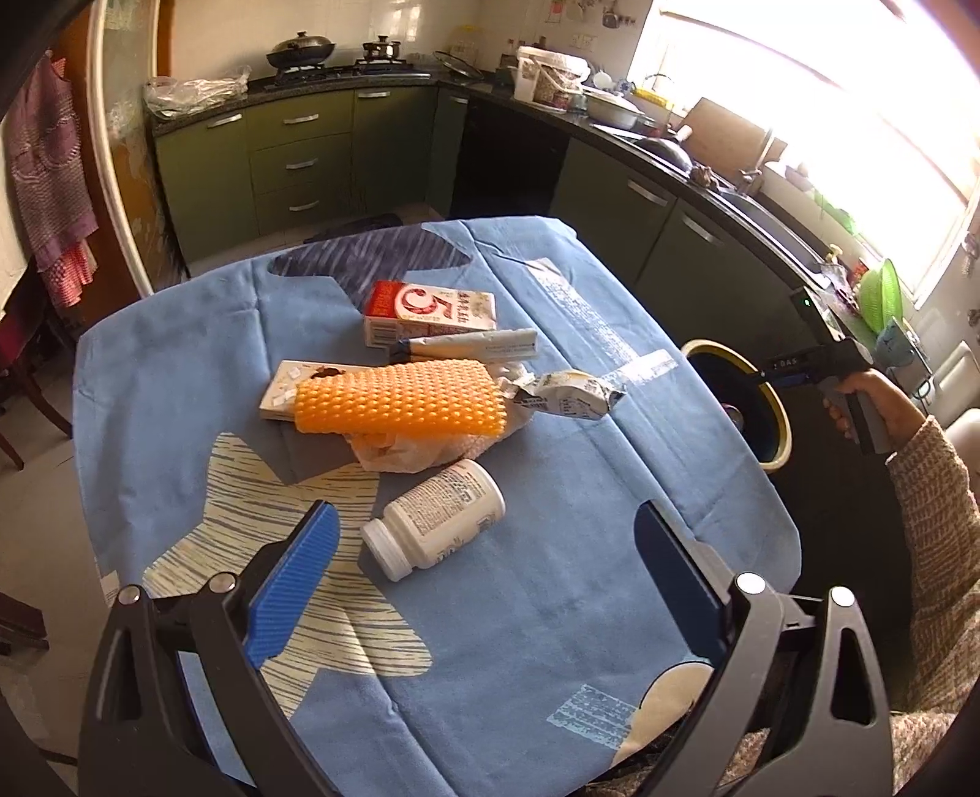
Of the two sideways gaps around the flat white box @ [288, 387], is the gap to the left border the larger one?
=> No.
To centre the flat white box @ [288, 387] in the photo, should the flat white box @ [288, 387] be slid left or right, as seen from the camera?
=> Right.
